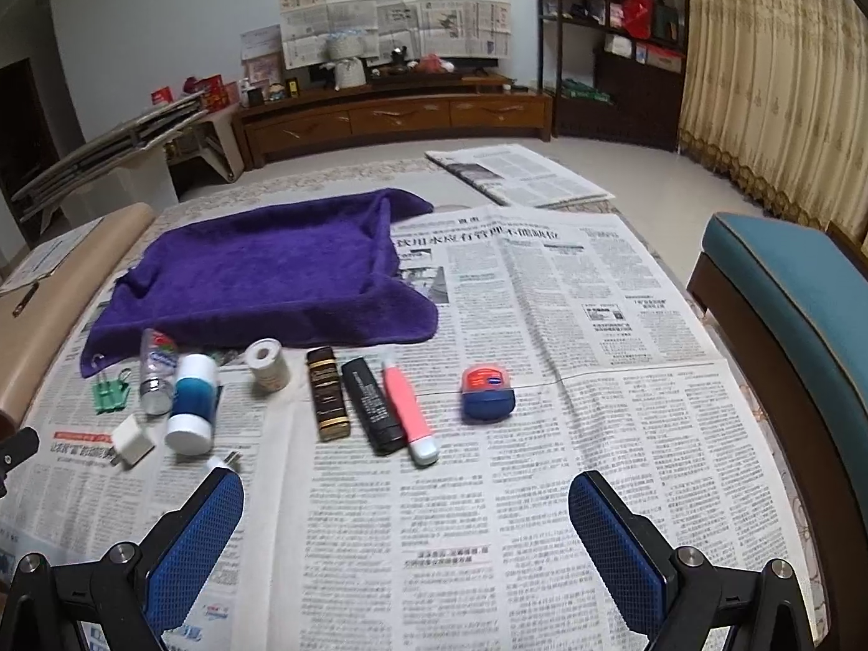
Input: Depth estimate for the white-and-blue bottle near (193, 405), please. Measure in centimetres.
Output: 24.6 centimetres
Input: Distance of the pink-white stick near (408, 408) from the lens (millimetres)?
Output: 254 millimetres
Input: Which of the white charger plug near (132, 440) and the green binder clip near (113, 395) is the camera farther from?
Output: the green binder clip
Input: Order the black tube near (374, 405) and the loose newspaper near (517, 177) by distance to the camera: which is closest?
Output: the black tube
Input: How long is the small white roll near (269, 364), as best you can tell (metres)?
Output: 0.041 metres
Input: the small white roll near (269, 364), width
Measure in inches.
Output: 1.1 inches
